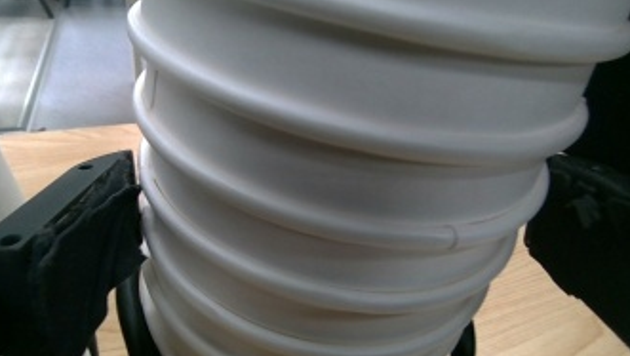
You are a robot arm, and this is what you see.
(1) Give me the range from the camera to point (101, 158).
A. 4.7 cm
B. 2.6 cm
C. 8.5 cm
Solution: C.
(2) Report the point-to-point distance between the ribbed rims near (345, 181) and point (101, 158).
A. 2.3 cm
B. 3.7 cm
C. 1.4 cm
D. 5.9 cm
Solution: D.
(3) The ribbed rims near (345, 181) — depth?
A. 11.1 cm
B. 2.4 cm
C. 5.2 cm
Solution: C.
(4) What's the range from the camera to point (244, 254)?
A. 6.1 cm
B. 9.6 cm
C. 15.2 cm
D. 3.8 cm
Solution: A.
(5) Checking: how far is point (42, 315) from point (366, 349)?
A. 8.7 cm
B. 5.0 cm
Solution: B.
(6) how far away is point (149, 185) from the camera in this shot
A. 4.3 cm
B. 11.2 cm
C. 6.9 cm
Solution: C.
